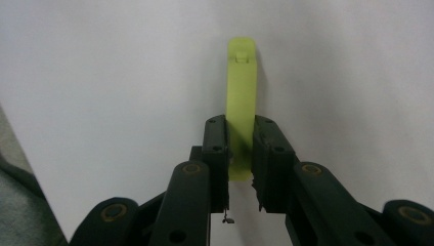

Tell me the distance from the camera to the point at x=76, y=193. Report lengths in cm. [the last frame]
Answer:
~12 cm
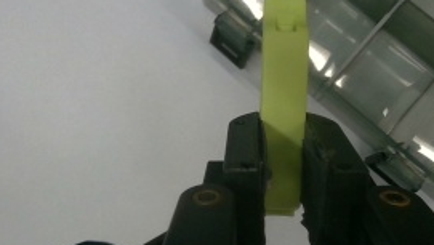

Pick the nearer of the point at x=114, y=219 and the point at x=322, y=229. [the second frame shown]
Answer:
The point at x=322, y=229
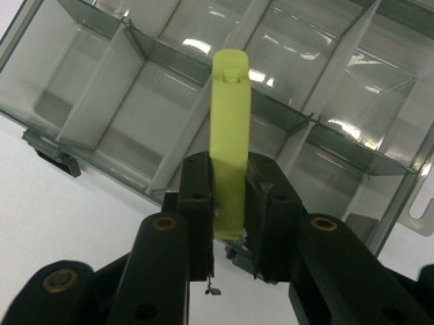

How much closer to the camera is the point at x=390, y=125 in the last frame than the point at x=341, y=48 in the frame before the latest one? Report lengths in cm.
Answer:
4 cm
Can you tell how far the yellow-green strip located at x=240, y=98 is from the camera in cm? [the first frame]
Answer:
~8 cm
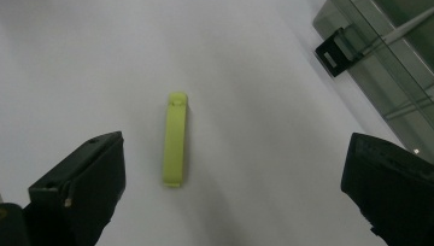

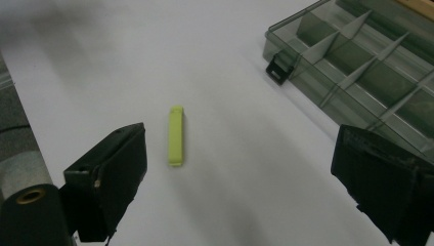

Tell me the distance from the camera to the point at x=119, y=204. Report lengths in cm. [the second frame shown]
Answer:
~22 cm
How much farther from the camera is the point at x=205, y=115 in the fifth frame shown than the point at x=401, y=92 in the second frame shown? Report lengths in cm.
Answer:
3 cm
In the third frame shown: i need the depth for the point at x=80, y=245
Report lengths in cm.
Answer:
~17 cm
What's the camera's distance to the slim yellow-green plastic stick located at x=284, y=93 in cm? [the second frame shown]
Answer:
~8 cm
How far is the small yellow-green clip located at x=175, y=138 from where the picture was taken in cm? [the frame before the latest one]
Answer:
~17 cm
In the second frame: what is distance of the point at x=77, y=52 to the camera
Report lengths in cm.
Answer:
~24 cm
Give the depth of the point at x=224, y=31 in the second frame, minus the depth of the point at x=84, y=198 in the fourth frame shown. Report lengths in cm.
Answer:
13 cm
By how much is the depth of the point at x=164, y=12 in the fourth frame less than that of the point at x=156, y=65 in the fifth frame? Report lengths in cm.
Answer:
6 cm
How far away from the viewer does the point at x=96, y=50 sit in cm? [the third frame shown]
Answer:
~17 cm
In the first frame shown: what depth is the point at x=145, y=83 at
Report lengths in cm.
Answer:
~12 cm
